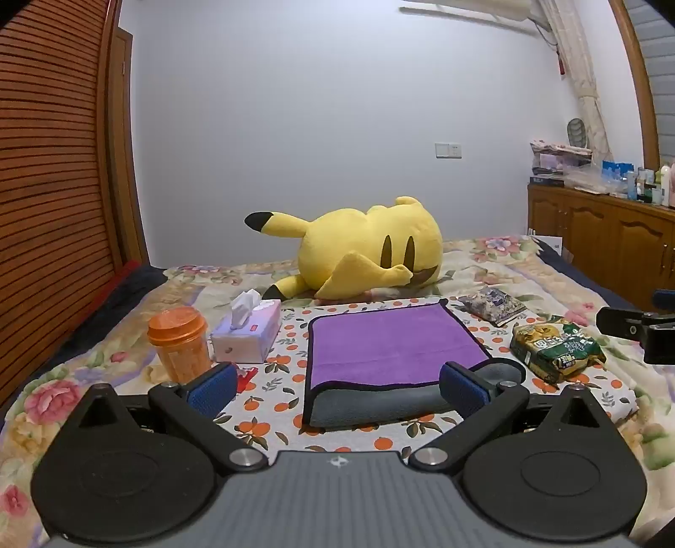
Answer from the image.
- Is point (548, 158) or point (401, 242) the nearer one? Use a full sentence.
- Comparing point (548, 158) with point (401, 242), the nearer to the camera is point (401, 242).
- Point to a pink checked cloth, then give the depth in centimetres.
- The camera can't see the pink checked cloth from here.
